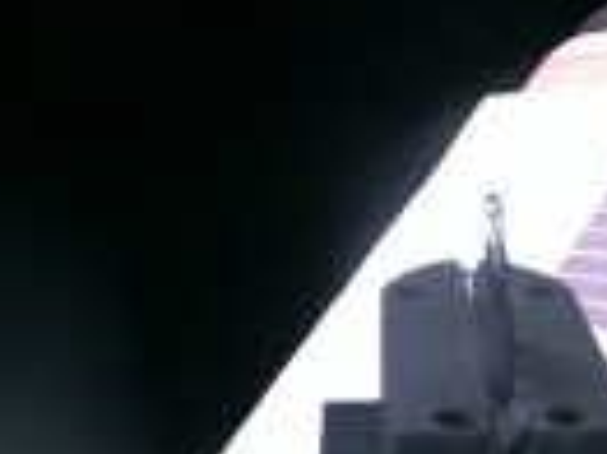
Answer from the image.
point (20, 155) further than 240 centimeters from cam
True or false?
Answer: false
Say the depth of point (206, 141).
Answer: Point (206, 141) sits about 133.9 centimeters away.
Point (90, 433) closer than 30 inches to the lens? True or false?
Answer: false
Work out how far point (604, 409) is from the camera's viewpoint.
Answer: It's roughly 8.1 centimeters from the lens.
